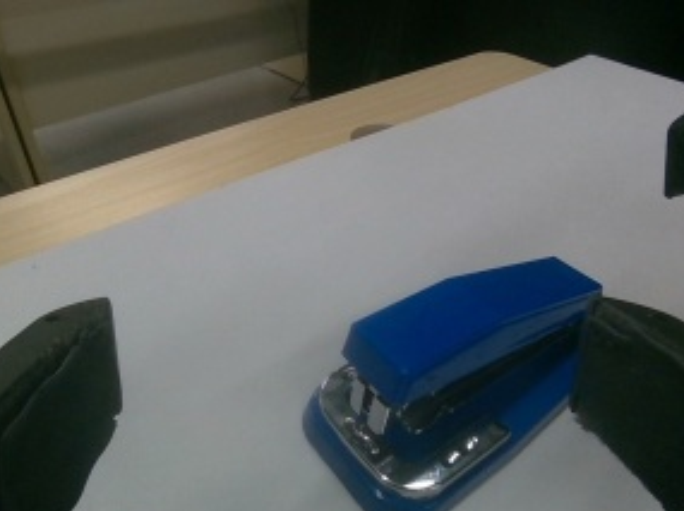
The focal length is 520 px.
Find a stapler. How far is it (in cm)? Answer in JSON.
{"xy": [454, 425], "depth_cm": 16.7}
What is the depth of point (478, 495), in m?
0.169
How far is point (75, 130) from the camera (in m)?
1.419
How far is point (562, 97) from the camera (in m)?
0.404
